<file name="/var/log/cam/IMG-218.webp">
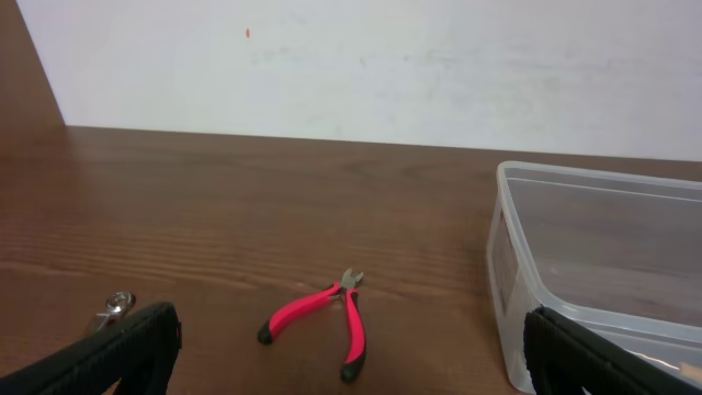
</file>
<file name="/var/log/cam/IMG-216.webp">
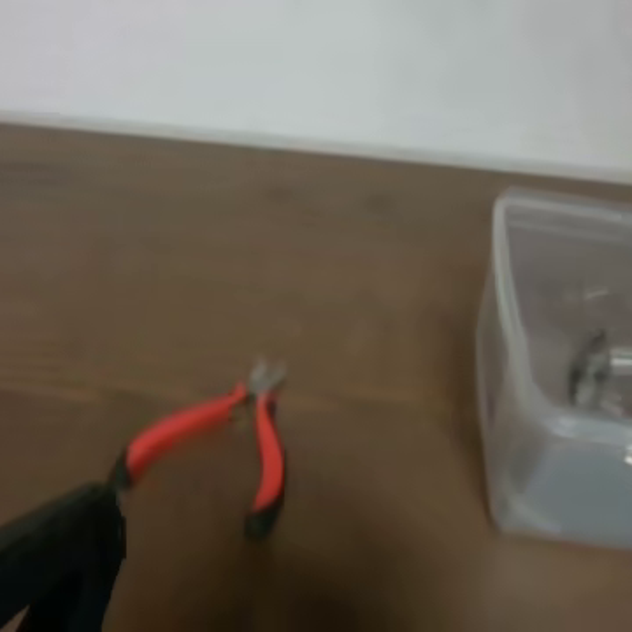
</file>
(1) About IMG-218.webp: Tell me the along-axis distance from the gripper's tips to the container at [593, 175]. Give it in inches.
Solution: 9.3
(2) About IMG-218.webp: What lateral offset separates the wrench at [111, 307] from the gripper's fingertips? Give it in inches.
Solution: left: 7.9
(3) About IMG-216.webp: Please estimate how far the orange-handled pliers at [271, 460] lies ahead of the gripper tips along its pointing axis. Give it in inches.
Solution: 6.3
